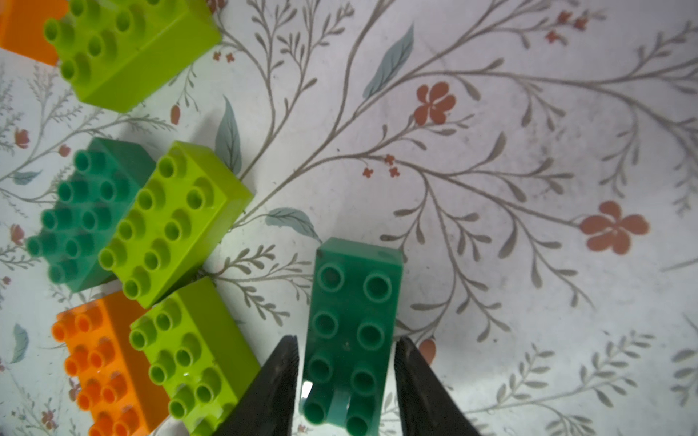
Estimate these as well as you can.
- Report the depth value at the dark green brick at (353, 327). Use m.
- 0.087 m
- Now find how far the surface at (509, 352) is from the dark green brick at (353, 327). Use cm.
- 6.7 cm
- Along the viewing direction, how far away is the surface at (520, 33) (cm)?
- 8.8 cm
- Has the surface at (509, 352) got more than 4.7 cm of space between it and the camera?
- yes
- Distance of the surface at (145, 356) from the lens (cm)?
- 12.1 cm
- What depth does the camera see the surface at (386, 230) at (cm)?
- 10.4 cm
